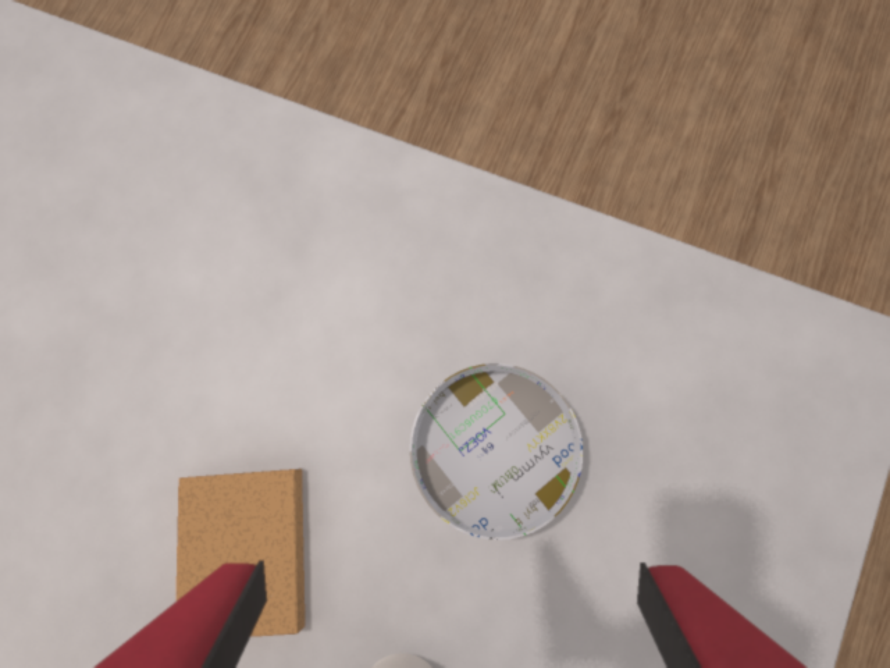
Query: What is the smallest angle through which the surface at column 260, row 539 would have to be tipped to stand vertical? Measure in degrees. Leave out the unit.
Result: 90
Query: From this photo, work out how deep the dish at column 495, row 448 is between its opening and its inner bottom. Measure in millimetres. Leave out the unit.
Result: 22
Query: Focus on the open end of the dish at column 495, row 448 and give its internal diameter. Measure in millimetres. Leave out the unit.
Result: 95
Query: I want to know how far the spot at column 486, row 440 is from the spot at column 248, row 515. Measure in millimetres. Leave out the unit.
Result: 147
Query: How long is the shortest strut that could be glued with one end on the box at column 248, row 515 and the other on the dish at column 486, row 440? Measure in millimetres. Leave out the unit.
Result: 71
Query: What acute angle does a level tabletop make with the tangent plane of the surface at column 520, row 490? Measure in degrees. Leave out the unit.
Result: 0
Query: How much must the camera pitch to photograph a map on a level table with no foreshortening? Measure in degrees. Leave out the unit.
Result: 12
